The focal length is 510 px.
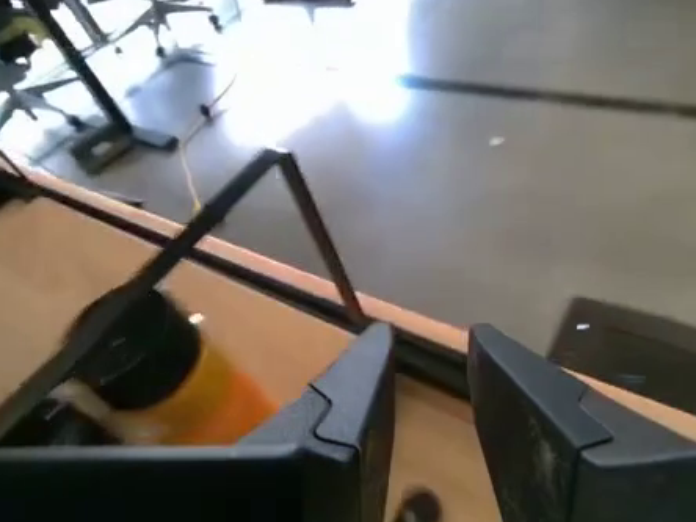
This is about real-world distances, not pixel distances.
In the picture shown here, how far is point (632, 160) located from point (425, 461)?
1478 mm

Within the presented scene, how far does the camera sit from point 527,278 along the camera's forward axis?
1285 millimetres

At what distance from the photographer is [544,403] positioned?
6.7 cm

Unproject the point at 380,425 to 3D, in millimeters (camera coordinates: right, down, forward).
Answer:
(5, 24, 74)

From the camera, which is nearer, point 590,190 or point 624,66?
point 590,190

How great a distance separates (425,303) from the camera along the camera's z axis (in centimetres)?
133.4

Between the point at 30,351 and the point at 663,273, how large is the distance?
50.03 inches

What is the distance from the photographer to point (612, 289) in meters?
1.185

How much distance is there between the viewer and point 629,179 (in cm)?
139.8

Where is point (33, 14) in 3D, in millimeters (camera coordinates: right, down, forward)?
(-1123, -884, 1885)

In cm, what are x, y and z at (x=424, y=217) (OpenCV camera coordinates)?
(23.8, -13.6, 155.6)

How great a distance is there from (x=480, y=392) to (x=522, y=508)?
0.88 inches

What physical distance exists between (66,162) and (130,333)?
8.418ft

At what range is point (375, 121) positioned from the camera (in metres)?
1.993

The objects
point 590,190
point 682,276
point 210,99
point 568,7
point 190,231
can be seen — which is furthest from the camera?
point 210,99

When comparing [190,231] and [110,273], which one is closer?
[190,231]

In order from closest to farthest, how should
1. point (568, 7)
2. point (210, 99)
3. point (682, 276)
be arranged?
point (682, 276) < point (568, 7) < point (210, 99)

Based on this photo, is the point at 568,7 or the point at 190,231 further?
the point at 568,7

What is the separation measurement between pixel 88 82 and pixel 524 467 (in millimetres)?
2522

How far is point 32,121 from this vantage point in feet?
9.074

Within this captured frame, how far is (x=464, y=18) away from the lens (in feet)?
7.763

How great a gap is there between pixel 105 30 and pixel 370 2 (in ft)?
4.942

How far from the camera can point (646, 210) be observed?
1308mm
